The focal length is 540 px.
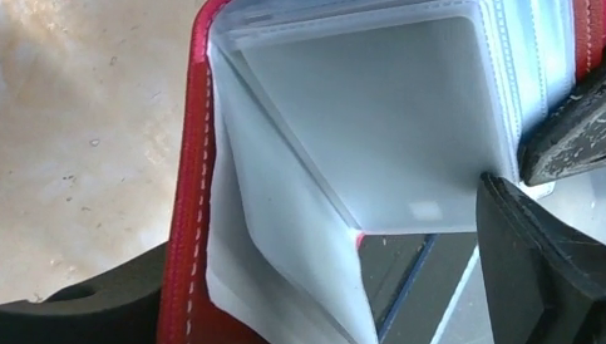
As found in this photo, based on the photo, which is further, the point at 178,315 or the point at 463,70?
the point at 463,70

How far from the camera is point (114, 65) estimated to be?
19.8 cm

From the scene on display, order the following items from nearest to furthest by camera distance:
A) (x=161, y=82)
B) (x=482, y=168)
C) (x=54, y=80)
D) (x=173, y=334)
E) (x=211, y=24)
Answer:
(x=173, y=334) → (x=211, y=24) → (x=482, y=168) → (x=54, y=80) → (x=161, y=82)

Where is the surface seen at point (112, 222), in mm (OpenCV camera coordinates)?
(-67, 17, 207)

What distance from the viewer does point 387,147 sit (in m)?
0.127

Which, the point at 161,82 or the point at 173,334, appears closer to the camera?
the point at 173,334

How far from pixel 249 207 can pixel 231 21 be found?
0.035 m

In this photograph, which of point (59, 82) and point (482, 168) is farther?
point (59, 82)

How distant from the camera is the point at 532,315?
9.2 cm

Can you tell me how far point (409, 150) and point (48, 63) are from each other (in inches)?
4.86

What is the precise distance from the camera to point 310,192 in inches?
5.29

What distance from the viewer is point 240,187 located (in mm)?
102

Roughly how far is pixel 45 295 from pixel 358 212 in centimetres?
11.3

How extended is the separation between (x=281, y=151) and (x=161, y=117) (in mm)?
104

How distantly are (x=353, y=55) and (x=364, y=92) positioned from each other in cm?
1.1

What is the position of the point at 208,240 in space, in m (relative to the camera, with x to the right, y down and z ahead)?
(-0.014, 0.010, 0.090)

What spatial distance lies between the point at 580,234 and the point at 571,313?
0.114 ft

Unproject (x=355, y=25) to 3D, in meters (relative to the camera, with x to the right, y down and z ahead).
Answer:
(0.010, -0.028, 0.100)

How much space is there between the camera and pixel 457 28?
0.100 meters

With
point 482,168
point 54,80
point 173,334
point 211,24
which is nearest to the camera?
point 173,334

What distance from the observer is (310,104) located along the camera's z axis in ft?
0.384

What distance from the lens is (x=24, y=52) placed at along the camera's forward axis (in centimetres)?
17.8

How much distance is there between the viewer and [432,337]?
371 mm
